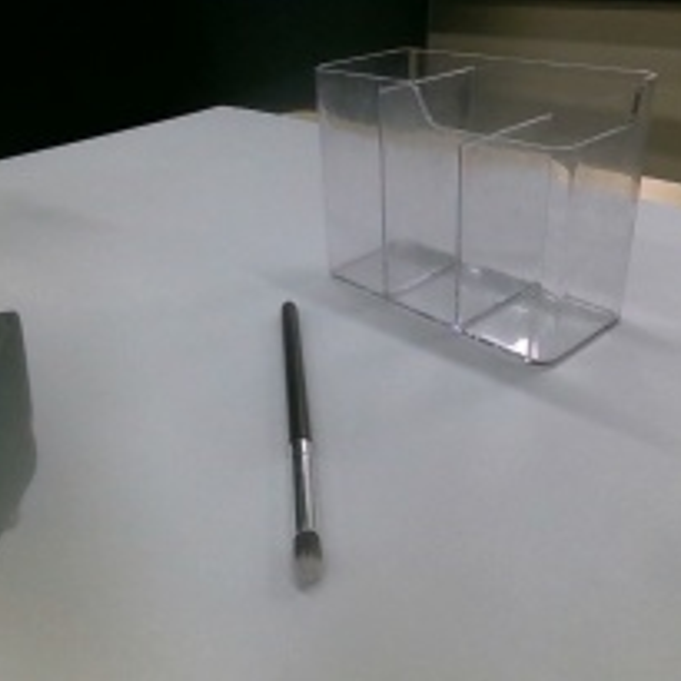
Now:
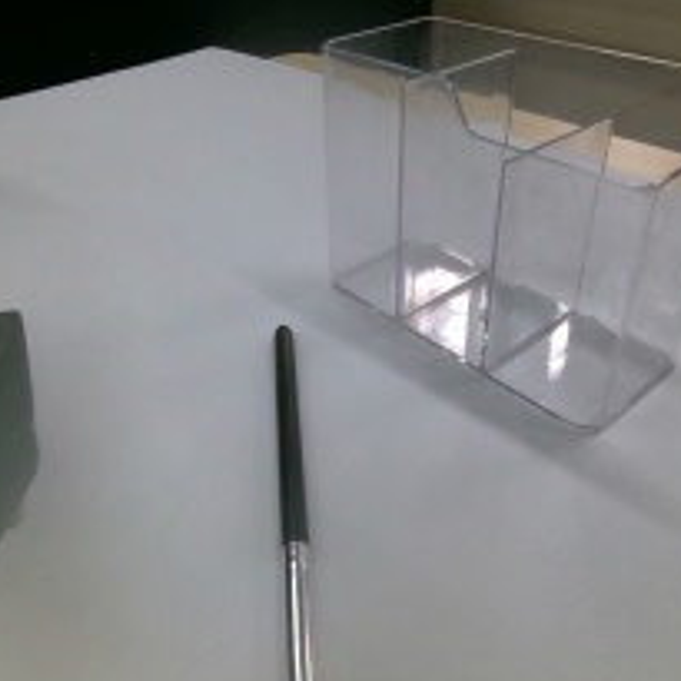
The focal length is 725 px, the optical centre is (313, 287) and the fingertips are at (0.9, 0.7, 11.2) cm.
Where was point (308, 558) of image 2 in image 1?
[313, 454]
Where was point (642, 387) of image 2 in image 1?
[590, 334]
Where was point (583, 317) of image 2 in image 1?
[539, 286]
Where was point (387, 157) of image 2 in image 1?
[371, 165]
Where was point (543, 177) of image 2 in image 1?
[490, 159]
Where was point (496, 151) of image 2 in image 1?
[453, 142]
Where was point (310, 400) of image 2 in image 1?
[313, 353]
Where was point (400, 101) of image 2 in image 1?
[376, 107]
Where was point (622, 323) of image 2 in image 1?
[571, 286]
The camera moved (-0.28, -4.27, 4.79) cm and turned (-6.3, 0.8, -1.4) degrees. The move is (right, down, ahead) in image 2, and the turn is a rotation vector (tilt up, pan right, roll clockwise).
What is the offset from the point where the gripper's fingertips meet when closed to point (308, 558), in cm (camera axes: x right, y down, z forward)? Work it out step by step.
Match in image 1: (313, 454)
Lens distortion: small
Without the rotation = (313, 454) rotated by (6.3, -0.8, 1.4) degrees = (300, 372)
Shift in y = 372 - 558 = -186 px
Pixels from centre = 372 - 287 = 85 px
Depth = (focal length * move down - pixels from centre * move ahead) / shift = (725 * (-4.27) - 85 * 4.79) / (-186) = (-3095.75 - 407.15) / (-186) = -3502.9 / (-186) = 18.8 cm
Right of the camera = (x - centre x) * depth / focal length = (308 - 313) * 18.8 / 725 = -0.1 cm
Down from the camera = (y - centre y) * depth / focal length = (558 - 287) * 18.8 / 725 = 7.0 cm
Offset = (right, down, depth) - fingertips = (-0.1, 7.0, 18.8) - (0.9, 0.7, 11.2) = (-1.0, 6.3, 7.6) cm
Between the fingers? no
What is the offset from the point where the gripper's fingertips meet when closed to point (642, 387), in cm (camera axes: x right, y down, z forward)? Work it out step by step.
Match in image 1: (590, 334)
Lens distortion: small
Without the rotation = (590, 334) rotated by (6.3, -0.8, 1.4) degrees = (578, 261)
Shift in y = 261 - 387 = -126 px
Pixels from centre = 261 - 287 = -26 px
Depth = (focal length * move down - pixels from centre * move ahead) / shift = (725 * (-4.27) - (-26) * 4.79) / (-126) = (-3095.75 - (-124.54)) / (-126) = -2971.21 / (-126) = 23.6 cm
Right of the camera = (x - centre x) * depth / focal length = (642 - 313) * 23.6 / 725 = 10.7 cm
Down from the camera = (y - centre y) * depth / focal length = (387 - 287) * 23.6 / 725 = 3.3 cm
Offset = (right, down, depth) - fingertips = (10.7, 3.3, 23.6) - (0.9, 0.7, 11.2) = (9.8, 2.6, 12.4) cm
Between the fingers? no
